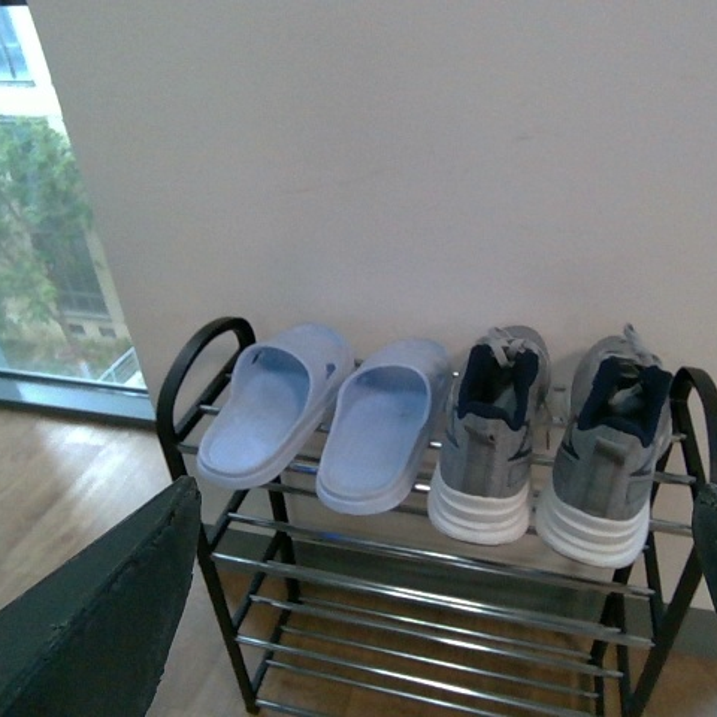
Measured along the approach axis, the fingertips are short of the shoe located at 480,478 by 28 centimetres.
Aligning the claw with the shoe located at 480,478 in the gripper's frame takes 5 centimetres right and 23 centimetres down.
